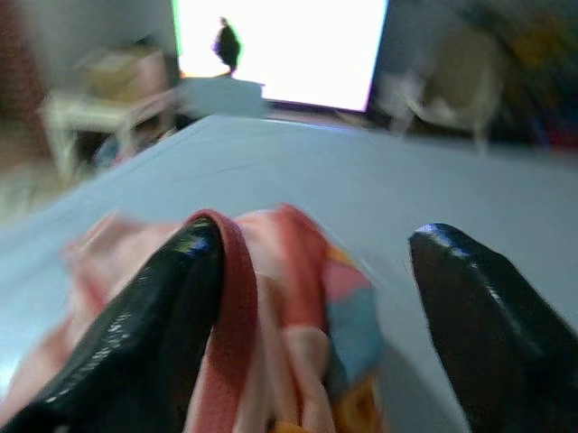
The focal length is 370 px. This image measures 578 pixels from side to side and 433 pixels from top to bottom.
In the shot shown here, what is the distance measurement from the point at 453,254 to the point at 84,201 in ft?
1.236

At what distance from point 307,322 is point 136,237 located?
144 millimetres

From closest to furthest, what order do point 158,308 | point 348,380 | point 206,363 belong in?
point 158,308
point 206,363
point 348,380

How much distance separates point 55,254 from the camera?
0.936ft

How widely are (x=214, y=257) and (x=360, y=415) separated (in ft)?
0.340

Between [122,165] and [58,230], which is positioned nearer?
[58,230]

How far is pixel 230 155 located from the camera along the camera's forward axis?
0.510m

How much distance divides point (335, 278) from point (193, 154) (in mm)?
373

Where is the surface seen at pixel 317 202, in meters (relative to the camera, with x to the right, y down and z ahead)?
(0.030, -0.012, 0.404)

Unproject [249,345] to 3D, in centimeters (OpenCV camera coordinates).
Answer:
(-1.0, 3.3, 9.1)

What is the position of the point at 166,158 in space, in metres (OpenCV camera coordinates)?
(-0.165, -0.073, 0.482)

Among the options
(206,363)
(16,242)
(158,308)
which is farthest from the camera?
(16,242)

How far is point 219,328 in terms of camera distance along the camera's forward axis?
0.088 metres

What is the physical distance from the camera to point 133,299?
64 mm

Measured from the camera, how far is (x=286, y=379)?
0.109 meters

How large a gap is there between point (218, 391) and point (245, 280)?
27 mm

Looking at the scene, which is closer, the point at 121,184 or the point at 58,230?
the point at 58,230

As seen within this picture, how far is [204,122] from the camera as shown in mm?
635

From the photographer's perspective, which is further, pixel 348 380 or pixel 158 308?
pixel 348 380

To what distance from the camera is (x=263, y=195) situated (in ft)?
1.346

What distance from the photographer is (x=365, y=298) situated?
7.08 inches

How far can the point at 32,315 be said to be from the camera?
0.231 metres

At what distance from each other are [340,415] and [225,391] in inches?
2.76
